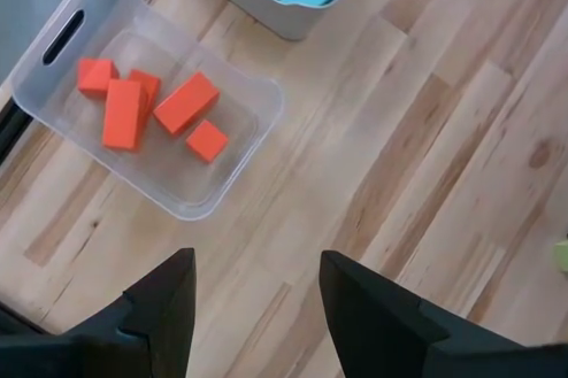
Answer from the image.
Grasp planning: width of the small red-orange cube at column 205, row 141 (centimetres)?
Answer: 3 cm
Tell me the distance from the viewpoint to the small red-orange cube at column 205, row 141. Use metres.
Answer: 0.35 m
